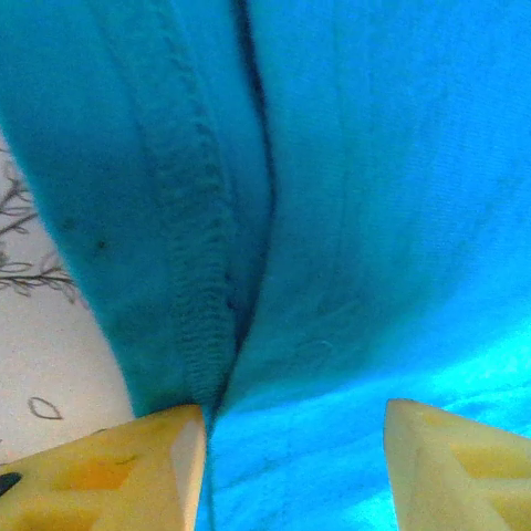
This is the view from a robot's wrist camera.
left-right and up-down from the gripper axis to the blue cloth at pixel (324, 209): right by 1 centimetre; up by 5 centimetres
